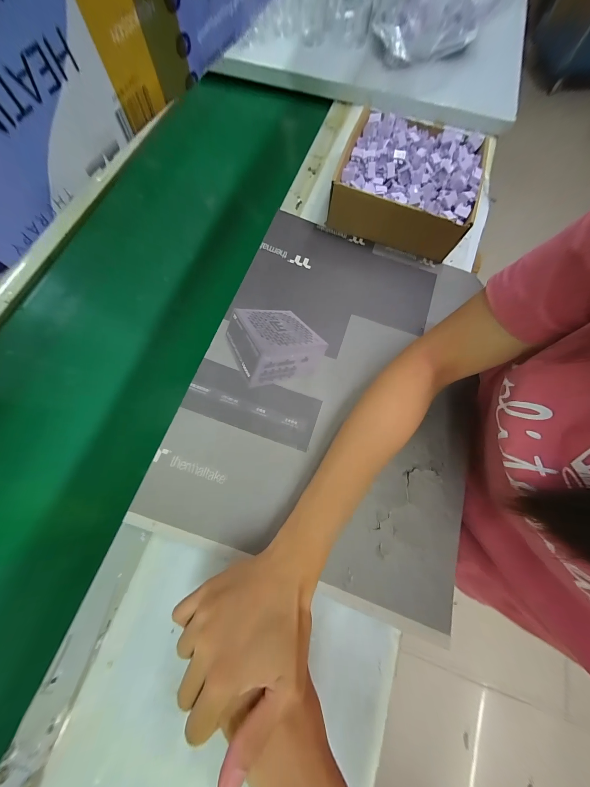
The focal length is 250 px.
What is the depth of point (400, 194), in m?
0.365
